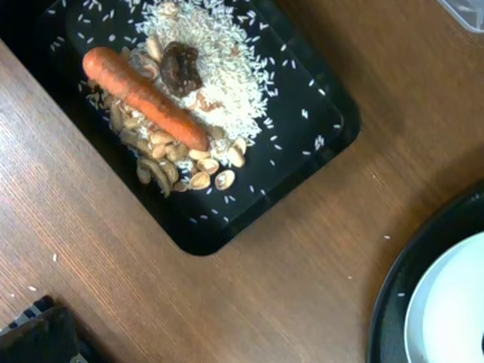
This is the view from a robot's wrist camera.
the orange carrot near <108, 69> L/R: left
fingertip distance (the black tray near <200, 221>): 29.9 cm
fingertip plane to the orange carrot near <108, 69>: 27.2 cm
